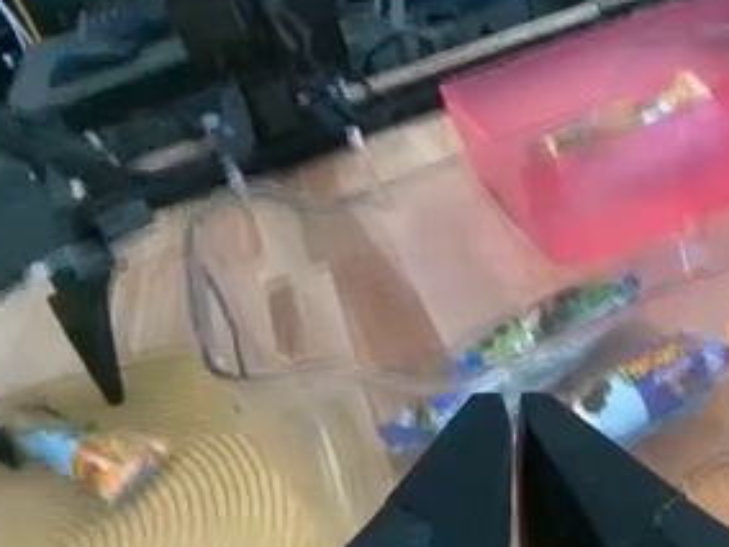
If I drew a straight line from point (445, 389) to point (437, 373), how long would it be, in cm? 4.9 cm
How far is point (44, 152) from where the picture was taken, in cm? 72.1 cm
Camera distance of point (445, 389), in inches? 13.7 in
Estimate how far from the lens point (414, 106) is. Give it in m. 0.762 m
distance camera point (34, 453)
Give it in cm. 42.1 cm
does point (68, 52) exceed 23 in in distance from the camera Yes
